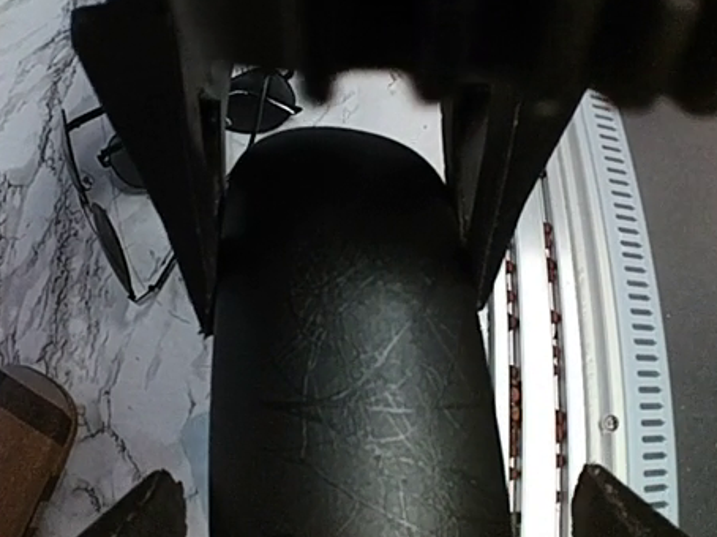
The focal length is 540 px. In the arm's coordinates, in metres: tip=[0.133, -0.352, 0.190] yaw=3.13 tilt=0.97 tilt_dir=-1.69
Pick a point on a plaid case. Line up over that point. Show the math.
Plaid case: pixel (2, 461)
Where the gripper would land: (376, 501)
Offset right in the image ≈ -0.163 m
Offset up in the image ≈ 0.003 m
Image right, in the arm's axes = (cos(yaw), sin(yaw)) = (cos(3.13), sin(3.13)) = (-1.000, 0.012)
Image up, in the arm's axes = (-sin(yaw), cos(yaw)) = (-0.012, -1.000)
Move = offset right × image right + offset up × image up = -0.163 × (-1.000, 0.012) + 0.003 × (-0.012, -1.000) = (0.163, -0.005) m
Target = tip + move = (0.133, -0.352) + (0.163, -0.005) = (0.296, -0.357) m
Length of the move = √(0.163² + (-0.005)²) = 0.163 m
Lined up to begin with (within 0.02 m)? 0.163 ≥ 0.02, so no
